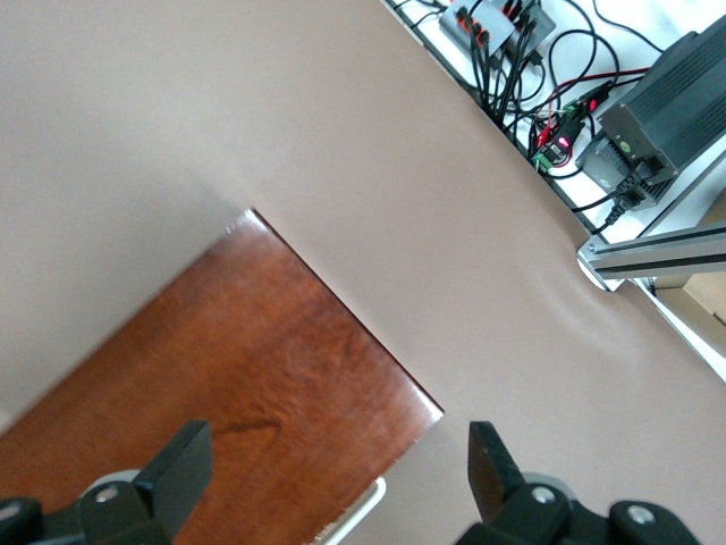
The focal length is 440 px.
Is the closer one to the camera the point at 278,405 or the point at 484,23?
the point at 278,405

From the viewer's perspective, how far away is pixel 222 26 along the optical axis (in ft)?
2.037

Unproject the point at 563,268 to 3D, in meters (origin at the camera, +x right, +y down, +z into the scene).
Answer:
(0.290, -0.013, 0.646)

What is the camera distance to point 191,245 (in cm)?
59.8

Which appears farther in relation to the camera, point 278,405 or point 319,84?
point 319,84

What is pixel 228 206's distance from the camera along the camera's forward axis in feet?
1.989

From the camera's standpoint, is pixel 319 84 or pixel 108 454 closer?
pixel 108 454

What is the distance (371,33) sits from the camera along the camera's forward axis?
641mm

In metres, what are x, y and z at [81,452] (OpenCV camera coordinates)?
(-0.243, 0.149, 0.371)

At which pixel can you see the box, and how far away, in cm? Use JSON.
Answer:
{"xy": [228, 375], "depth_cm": 38.7}

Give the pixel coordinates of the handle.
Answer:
[363,512]

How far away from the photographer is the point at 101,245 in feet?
1.924

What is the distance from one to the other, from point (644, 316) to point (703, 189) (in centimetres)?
22.1

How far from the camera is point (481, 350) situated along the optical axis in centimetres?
62.6

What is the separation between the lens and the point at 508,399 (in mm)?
625

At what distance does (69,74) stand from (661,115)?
2.584ft

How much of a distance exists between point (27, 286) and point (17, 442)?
286 mm

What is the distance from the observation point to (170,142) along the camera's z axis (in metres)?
0.604
